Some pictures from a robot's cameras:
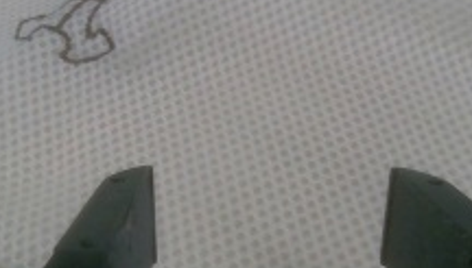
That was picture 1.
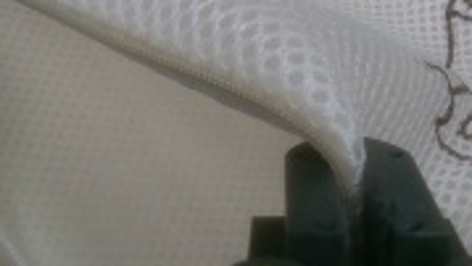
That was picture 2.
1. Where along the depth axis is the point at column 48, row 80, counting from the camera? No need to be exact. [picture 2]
roughly 20 cm
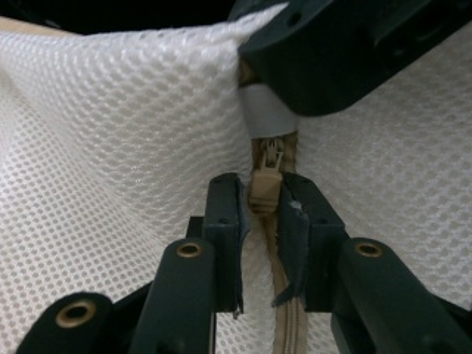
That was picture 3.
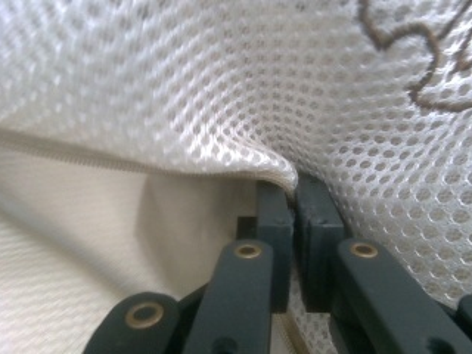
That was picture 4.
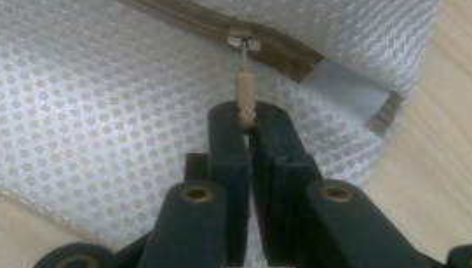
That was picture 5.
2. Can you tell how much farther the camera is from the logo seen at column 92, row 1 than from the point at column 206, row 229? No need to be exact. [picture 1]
roughly 5 cm
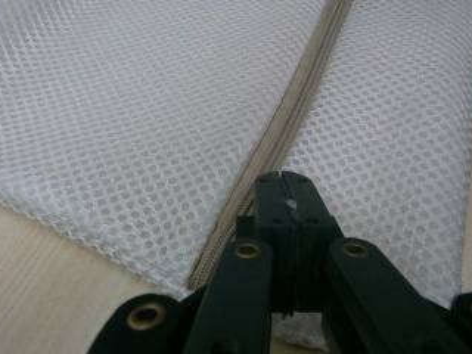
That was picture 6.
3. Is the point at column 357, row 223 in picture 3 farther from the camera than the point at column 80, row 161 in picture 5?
yep
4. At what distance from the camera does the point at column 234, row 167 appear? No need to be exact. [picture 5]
roughly 7 cm
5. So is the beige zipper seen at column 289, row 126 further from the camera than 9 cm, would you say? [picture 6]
yep
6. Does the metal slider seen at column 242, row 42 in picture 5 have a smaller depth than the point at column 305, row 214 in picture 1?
yep
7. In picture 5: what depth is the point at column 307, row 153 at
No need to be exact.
roughly 8 cm
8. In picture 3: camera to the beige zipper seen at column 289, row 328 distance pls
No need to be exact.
roughly 13 cm
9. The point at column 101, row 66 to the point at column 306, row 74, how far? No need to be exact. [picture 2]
roughly 11 cm
